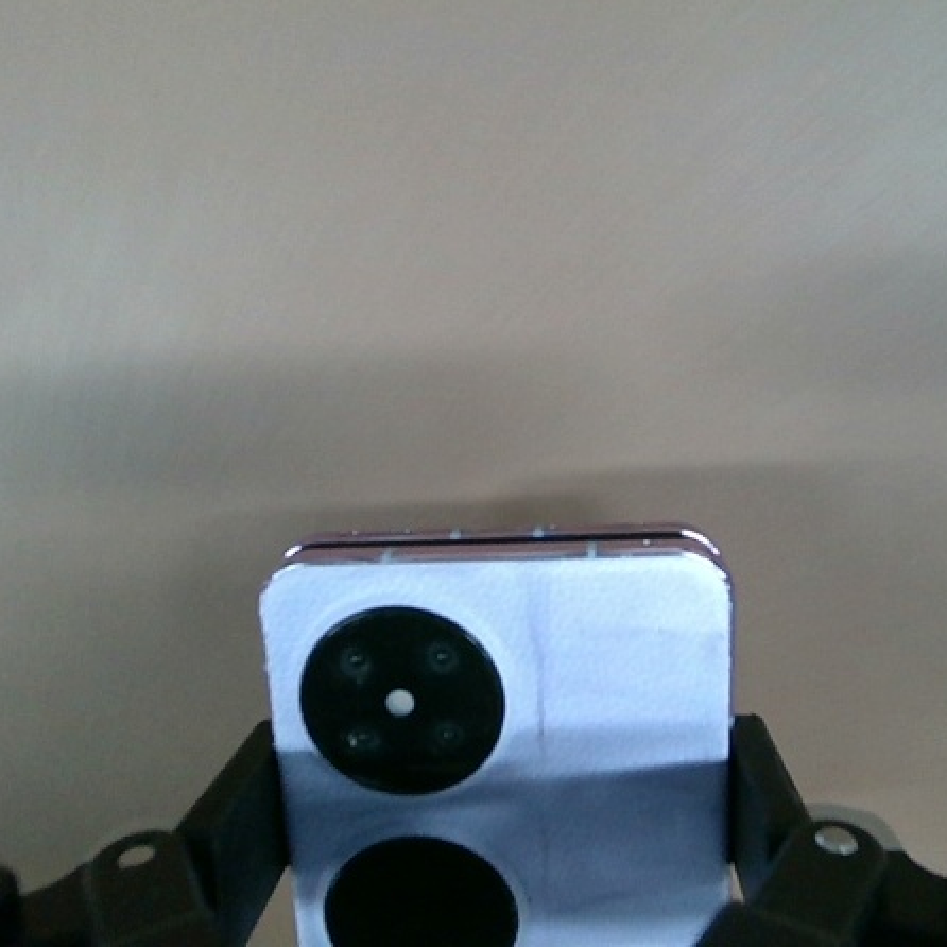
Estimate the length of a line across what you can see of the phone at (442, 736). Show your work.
Real span ≈ 7.1 cm
Endpoints: (274, 736), (727, 736)
Span in the image = 727 - 274 = 453 px
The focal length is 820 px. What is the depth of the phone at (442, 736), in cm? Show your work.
Distance = focal length × real span / span in the image = 820 × 7.1 / 453 = 12.9 cm
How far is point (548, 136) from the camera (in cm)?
18.7
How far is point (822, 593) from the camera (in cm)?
20.5
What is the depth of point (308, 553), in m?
0.129
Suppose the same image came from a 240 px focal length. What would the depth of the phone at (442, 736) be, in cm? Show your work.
Distance = focal length × real span / span in the image = 240 × 7.1 / 453 = 3.8 cm
